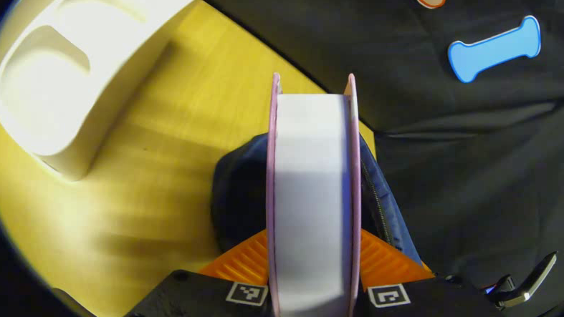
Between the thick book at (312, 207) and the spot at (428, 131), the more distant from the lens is the spot at (428, 131).
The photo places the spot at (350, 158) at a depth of ninety-one millimetres.
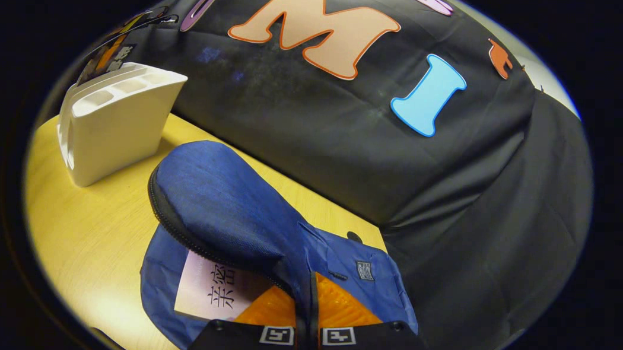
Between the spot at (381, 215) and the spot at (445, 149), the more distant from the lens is the spot at (381, 215).
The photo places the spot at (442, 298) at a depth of four hundred seventy-eight millimetres.
